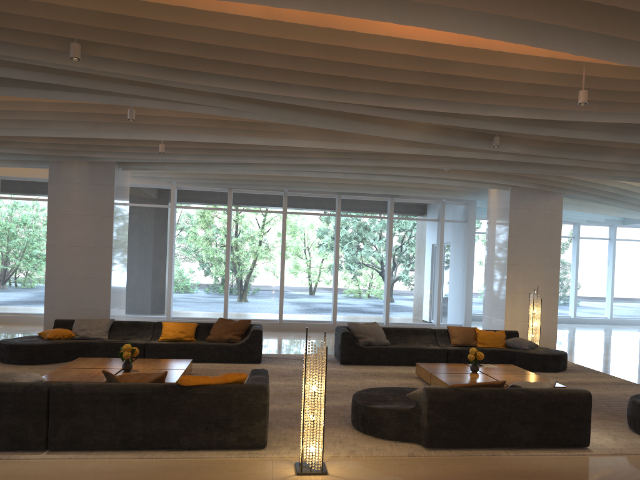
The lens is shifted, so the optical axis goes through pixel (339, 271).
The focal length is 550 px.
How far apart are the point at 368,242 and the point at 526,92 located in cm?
861

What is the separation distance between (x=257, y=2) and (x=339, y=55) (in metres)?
1.80

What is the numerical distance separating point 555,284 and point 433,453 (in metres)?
8.41

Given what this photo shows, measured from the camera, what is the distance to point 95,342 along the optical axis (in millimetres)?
8907

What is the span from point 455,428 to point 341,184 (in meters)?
8.98

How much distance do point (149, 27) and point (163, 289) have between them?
9563 mm

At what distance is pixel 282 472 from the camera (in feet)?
14.9

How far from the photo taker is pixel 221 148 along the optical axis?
968cm

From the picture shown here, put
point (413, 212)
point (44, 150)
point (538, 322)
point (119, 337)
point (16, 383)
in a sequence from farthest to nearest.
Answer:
point (413, 212), point (538, 322), point (44, 150), point (119, 337), point (16, 383)

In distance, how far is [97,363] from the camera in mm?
7639

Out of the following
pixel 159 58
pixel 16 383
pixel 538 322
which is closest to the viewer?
pixel 16 383

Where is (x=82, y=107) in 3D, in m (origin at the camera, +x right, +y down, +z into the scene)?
(-3.67, -2.34, 7.91)

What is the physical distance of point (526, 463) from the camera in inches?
197

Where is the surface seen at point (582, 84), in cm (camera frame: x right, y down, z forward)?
(255, -196, 580)

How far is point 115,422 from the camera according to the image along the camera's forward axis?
4.82 m

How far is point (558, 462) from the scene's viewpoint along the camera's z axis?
199 inches

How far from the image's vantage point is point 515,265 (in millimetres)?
12273

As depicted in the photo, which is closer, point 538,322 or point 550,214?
point 538,322

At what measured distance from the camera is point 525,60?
5.76 m

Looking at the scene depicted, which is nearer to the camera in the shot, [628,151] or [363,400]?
[363,400]

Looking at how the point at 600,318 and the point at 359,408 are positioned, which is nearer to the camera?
the point at 359,408

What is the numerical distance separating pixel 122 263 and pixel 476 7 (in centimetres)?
991

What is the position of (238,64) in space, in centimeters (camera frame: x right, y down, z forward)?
(-102, -210, 560)
